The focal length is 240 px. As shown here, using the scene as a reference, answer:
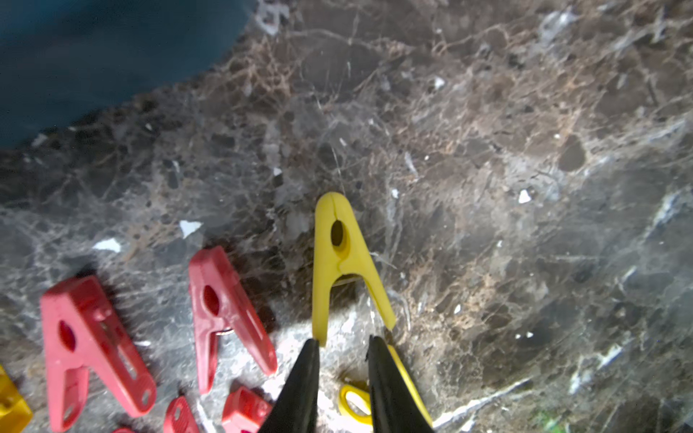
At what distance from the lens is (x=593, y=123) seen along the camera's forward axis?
11.7 centimetres

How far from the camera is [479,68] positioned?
0.100 meters

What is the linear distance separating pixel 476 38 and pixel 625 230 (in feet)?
0.443

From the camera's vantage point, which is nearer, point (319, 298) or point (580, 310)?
point (319, 298)

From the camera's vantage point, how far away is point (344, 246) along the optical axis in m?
0.092

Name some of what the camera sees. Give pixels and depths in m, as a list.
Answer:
- marble tabletop (487, 150): 0.109 m

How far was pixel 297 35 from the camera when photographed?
0.085 m

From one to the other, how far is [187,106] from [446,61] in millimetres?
99

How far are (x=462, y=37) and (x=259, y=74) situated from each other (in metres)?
0.080

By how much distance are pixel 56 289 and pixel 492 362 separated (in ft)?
0.655

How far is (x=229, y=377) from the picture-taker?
4.36 inches

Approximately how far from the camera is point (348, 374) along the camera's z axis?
0.122 metres

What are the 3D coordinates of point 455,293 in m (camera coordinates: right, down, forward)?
(0.059, 0.040, 0.124)

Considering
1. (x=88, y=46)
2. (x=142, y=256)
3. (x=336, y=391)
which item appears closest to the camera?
(x=88, y=46)

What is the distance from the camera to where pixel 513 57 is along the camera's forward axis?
102 mm

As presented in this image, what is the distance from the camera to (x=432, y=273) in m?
0.119

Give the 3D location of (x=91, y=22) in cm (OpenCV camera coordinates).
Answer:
(-7.3, -5.1, 7.1)

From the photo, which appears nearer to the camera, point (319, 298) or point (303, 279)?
point (319, 298)
